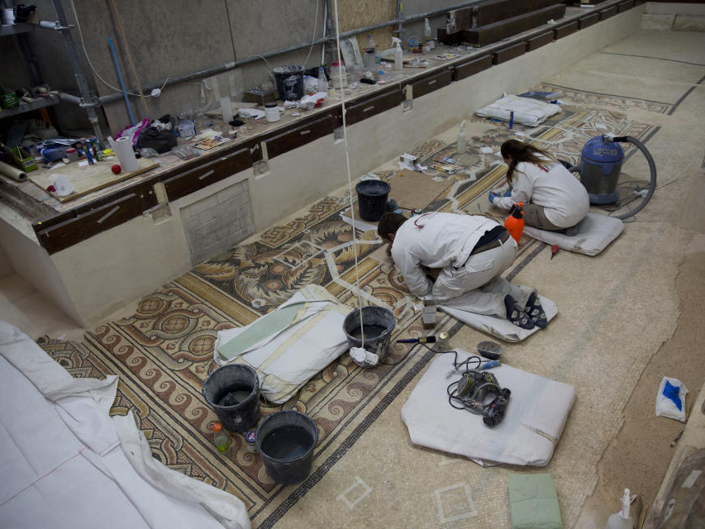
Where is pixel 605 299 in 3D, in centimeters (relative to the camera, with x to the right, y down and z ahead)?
(183, 25, 372)

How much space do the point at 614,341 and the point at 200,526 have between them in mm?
2692

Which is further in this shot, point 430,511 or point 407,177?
point 407,177

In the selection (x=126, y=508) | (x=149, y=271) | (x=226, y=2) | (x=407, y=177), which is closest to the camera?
(x=126, y=508)

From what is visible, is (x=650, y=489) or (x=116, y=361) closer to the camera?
(x=650, y=489)

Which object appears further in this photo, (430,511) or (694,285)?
(694,285)

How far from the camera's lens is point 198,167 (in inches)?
159

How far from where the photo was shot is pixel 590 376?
3.12m

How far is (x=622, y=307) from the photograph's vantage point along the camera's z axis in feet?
11.9

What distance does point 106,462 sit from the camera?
2705mm

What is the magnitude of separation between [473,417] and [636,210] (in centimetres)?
298

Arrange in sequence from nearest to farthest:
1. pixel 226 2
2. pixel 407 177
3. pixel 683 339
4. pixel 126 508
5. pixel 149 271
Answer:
pixel 126 508 < pixel 683 339 < pixel 149 271 < pixel 226 2 < pixel 407 177

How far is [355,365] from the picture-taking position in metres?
3.32

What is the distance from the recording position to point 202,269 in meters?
4.25

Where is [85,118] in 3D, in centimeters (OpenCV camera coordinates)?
(-224, -123, 439)

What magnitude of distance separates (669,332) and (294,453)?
2.55m

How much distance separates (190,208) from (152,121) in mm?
949

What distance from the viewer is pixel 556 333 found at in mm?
3452

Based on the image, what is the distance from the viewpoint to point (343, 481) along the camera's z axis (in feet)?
8.71

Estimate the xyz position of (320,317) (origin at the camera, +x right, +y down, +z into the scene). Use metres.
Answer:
(-0.22, 0.37, 3.55)

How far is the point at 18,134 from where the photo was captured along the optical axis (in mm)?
4107

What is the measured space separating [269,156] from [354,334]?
1983 millimetres

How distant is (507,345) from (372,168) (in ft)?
9.68
